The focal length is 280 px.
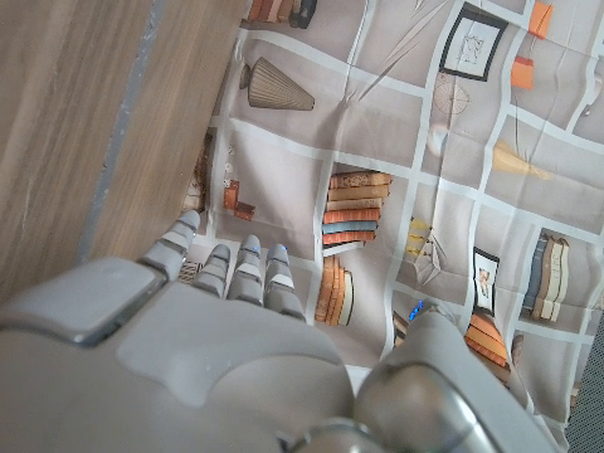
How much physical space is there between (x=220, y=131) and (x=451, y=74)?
0.44 metres

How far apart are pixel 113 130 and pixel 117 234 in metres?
0.10

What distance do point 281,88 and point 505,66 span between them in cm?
43.0

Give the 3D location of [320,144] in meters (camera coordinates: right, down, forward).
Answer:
(0.030, -0.138, 0.519)

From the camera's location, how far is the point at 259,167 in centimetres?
48.1

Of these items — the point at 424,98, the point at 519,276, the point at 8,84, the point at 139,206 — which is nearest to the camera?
the point at 8,84

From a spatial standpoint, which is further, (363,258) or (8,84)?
(363,258)

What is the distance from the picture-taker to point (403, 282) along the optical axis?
21.36 inches

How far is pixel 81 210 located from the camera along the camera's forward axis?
0.600 ft

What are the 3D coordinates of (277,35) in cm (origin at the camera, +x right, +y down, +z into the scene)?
(-4.4, -29.9, 48.4)

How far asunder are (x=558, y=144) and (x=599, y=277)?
0.26 meters

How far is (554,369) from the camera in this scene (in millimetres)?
618

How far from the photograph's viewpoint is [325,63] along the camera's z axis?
51.1 cm

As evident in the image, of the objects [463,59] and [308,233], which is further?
[463,59]

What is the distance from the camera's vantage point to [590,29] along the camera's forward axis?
610 mm

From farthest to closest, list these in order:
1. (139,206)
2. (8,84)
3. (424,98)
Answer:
(424,98), (139,206), (8,84)

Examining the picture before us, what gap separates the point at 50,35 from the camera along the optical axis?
0.12 meters

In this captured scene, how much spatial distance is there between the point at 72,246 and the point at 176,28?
0.20 metres

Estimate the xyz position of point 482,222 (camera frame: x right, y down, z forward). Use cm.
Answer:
(33.4, -0.6, 56.2)

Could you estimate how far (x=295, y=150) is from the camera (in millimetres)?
510

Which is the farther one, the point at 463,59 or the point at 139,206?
the point at 463,59

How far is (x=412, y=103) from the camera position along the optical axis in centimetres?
53.9

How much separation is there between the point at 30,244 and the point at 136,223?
0.466 ft
